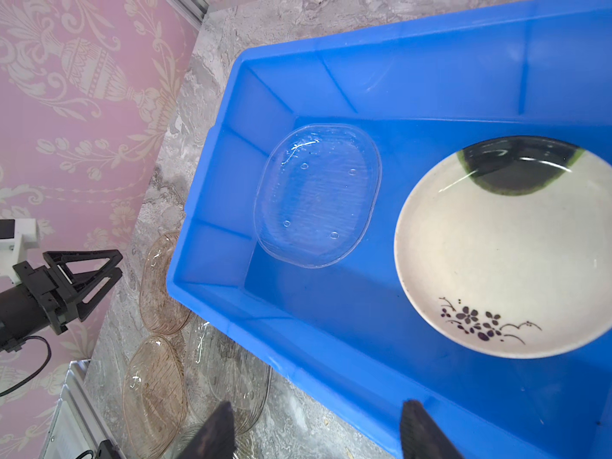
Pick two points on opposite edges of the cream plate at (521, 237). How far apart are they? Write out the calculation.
Physical size ≈ 14.7 cm
Opposite edges: (522, 136), (522, 358)
Apparent size = 358 - 136 = 222 px
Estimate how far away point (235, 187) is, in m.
0.323
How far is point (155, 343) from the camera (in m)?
0.432
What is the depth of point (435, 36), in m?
0.188
